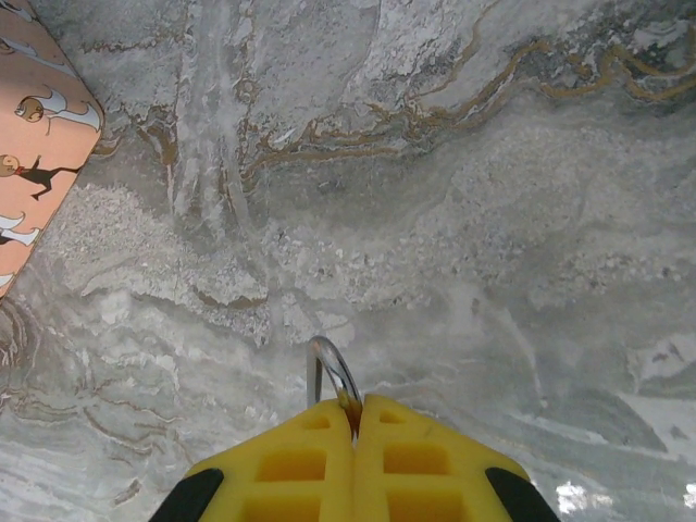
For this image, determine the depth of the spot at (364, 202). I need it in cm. 14.9 cm
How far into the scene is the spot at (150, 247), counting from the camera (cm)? 19.7 cm
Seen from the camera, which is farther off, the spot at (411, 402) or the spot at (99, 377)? The spot at (99, 377)
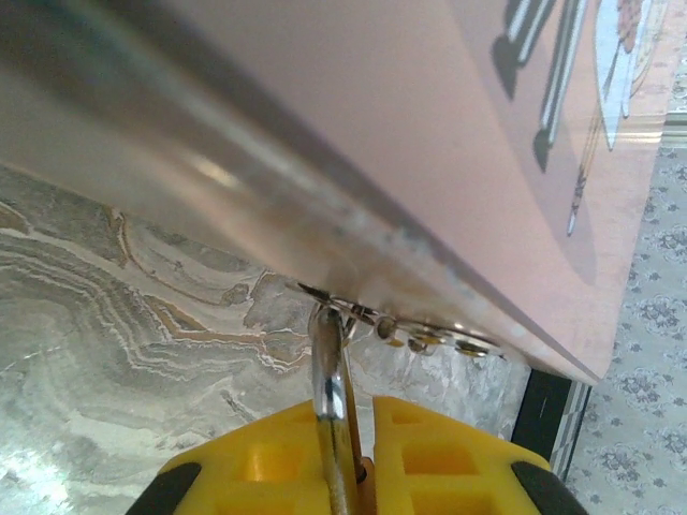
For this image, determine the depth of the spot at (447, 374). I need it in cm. 27.3 cm
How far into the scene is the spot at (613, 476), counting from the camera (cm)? 60.3 cm
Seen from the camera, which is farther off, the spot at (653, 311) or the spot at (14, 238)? The spot at (653, 311)
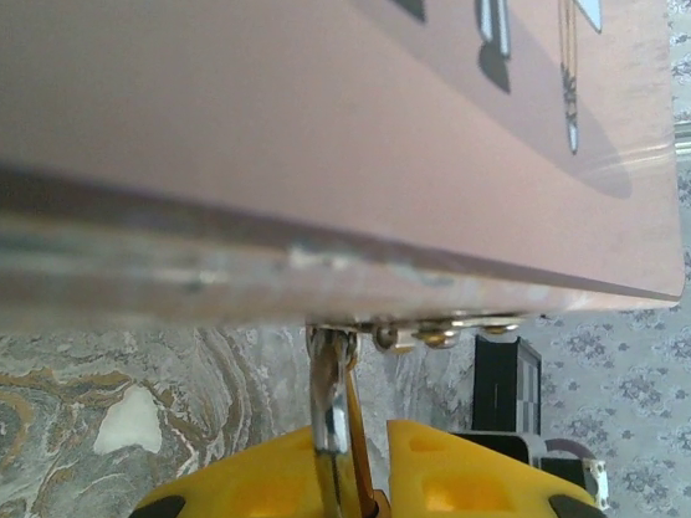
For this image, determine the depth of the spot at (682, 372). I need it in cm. 62.2 cm
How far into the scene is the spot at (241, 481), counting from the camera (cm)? 6.6 cm
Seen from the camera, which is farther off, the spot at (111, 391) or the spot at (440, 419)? The spot at (440, 419)
